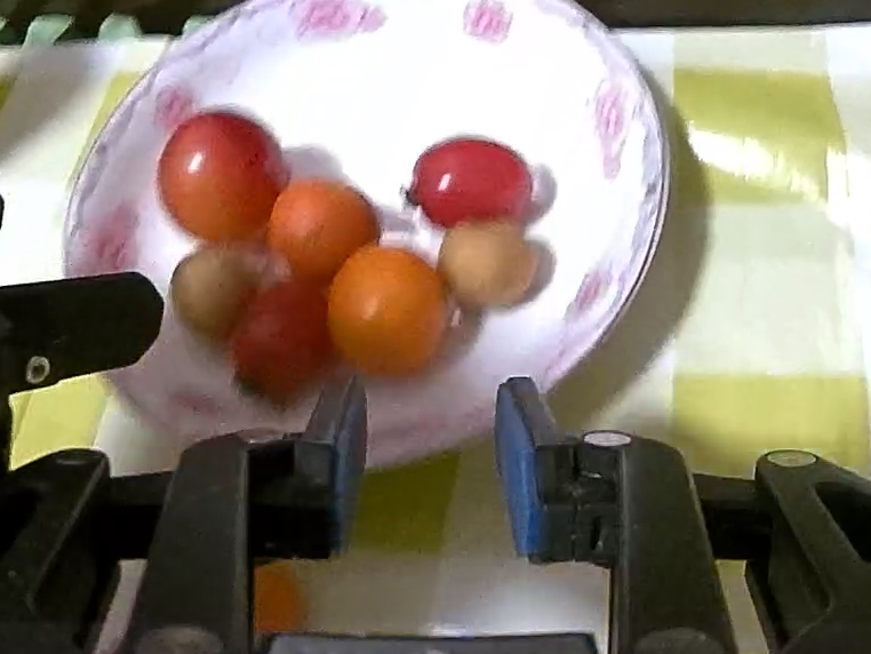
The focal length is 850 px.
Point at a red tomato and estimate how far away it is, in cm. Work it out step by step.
Position in the image: (220, 166)
Edge pixels: (192, 234), (247, 118)
Size in the image = sqrt((247 - 192)**2 + (234 - 118)**2) = 128 px
Real size ~ 3.9 cm
Distance from the camera = focal length * real size / size in the image = 850 * 3.9 / 128 = 25.9 cm
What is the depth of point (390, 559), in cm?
21.3
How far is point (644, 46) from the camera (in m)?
0.300
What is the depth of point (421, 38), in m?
0.303
